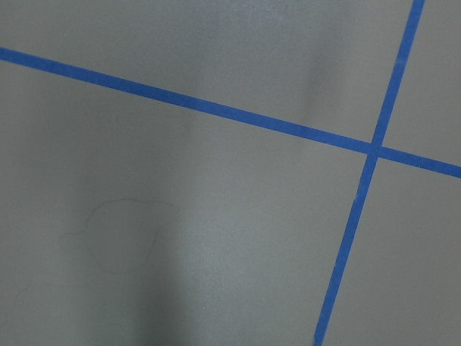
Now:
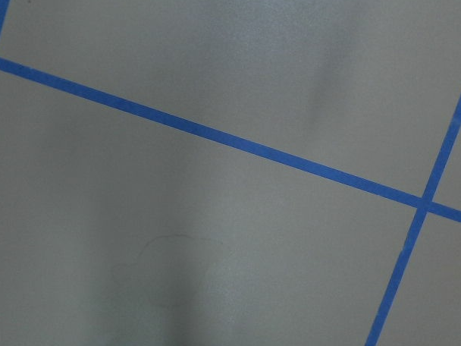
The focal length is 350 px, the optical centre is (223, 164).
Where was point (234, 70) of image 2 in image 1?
[168, 22]
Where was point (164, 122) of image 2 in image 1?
[99, 82]
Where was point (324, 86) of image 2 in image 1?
[262, 33]
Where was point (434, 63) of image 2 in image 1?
[374, 2]
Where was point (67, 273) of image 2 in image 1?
[13, 246]
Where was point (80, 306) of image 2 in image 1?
[30, 280]
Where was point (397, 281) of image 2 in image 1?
[353, 230]
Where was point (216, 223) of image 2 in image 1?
[163, 184]
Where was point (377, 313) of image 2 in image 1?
[335, 265]
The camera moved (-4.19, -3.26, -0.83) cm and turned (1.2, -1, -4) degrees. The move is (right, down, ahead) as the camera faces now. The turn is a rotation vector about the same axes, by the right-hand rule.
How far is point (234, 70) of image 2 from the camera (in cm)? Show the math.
Same point in image 1: (168, 22)
Lens distortion: small
Corrected for the turn = (168, 22) rotated by (-1.2, 1, 4) degrees = (184, 28)
Disparity in x = 184 - 234 = -50 px
Pixels from centre = 184 - 223 = -39 px
Depth = (focal length · move right - pixels from centre · move ahead) / disparity = (350 · (-4.19) - (-39) · (-0.83)) / (-50) = (-1466.5 - 32.37) / (-50) = -1498.87 / (-50) = 30.0 cm
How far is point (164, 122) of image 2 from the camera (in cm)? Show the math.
Same point in image 1: (99, 82)
Lens distortion: small
Corrected for the turn = (99, 82) rotated by (-1.2, 1, 4) degrees = (112, 82)
Disparity in x = 112 - 164 = -52 px
Pixels from centre = 112 - 223 = -111 px
Depth = (focal length · move right - pixels from centre · move ahead) / disparity = (350 · (-4.19) - (-111) · (-0.83)) / (-52) = (-1466.5 - 92.13) / (-52) = -1558.63 / (-52) = 30.0 cm
